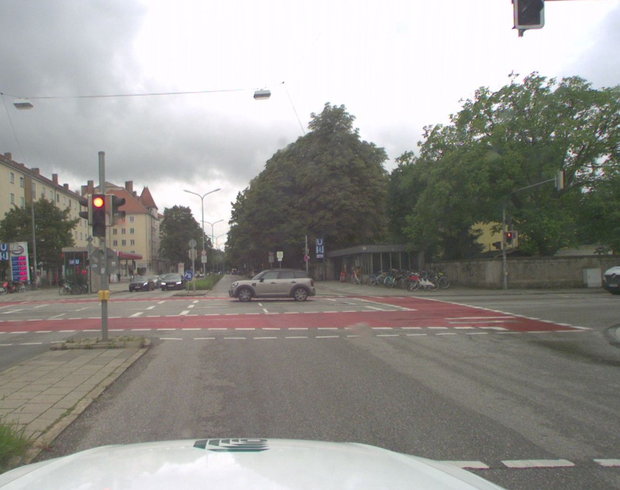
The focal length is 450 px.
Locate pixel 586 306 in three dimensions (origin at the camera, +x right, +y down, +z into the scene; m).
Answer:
(9.32, 2.18, 17.69)

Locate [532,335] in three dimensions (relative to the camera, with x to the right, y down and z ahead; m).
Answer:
(4.63, 1.96, 10.70)

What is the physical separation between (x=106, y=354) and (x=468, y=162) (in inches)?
921

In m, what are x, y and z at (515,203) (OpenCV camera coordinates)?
(12.93, -2.56, 32.75)

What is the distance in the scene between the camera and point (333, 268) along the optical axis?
1895 inches

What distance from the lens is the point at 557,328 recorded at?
1188 centimetres

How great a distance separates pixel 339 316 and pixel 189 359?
7701mm

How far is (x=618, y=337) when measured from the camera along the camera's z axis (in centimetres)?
1060

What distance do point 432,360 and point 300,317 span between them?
6.94 meters

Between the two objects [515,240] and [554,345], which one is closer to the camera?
[554,345]

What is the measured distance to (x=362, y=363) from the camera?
7503 mm

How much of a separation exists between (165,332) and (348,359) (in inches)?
207

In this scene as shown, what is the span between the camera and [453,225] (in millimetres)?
29957

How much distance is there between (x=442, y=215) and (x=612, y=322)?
1754cm

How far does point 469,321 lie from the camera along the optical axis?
13448 millimetres

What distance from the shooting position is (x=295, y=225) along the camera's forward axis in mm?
46748

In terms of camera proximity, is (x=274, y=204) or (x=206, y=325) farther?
(x=274, y=204)

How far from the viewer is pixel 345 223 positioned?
156 feet

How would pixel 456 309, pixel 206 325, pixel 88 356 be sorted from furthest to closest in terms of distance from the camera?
pixel 456 309
pixel 206 325
pixel 88 356

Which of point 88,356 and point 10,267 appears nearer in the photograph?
point 88,356

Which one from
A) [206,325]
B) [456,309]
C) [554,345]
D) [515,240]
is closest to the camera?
[554,345]

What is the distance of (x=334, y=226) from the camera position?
156 feet

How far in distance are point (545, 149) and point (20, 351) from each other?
2700 cm
